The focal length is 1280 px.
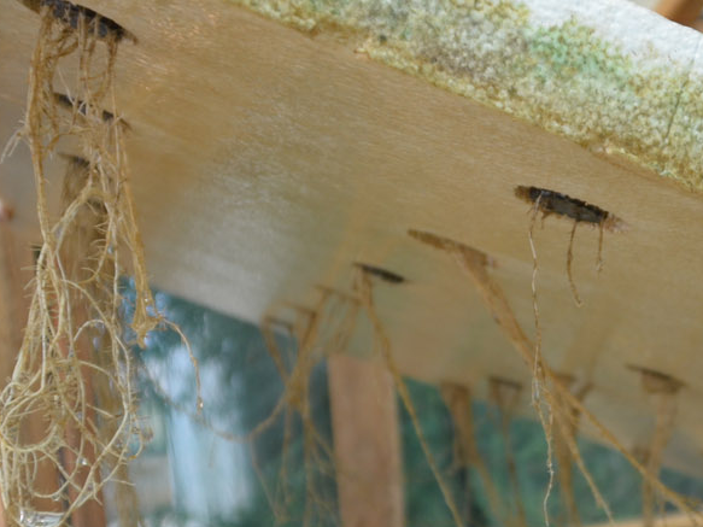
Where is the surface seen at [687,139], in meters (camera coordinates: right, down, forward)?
(0.23, -0.09, 0.86)

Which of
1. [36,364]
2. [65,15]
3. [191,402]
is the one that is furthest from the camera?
[191,402]

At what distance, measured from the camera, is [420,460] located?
473 cm

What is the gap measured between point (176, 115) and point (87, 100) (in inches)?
10.0

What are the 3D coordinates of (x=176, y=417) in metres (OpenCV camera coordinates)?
(-0.60, 0.54, 4.58)

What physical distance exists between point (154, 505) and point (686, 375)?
2.83m

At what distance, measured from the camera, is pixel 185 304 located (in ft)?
14.6

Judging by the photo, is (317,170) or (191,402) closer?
(317,170)

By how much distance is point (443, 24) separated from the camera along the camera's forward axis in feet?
2.78

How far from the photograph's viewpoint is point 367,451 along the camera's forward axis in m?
4.00

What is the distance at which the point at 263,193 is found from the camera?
157 centimetres

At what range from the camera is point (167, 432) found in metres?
4.49

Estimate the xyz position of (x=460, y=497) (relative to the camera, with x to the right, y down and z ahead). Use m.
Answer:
(0.40, 0.85, 4.62)

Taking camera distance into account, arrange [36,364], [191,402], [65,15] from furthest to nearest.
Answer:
1. [191,402]
2. [36,364]
3. [65,15]

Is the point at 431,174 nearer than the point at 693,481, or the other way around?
the point at 431,174

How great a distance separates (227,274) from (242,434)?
242 cm

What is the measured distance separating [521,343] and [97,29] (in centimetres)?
54

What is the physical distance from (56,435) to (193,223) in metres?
0.85

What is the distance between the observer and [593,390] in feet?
8.10

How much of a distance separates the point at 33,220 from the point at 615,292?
129 centimetres

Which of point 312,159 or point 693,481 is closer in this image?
point 312,159

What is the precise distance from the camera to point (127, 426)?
109cm

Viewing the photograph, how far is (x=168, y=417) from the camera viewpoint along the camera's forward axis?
14.6 feet
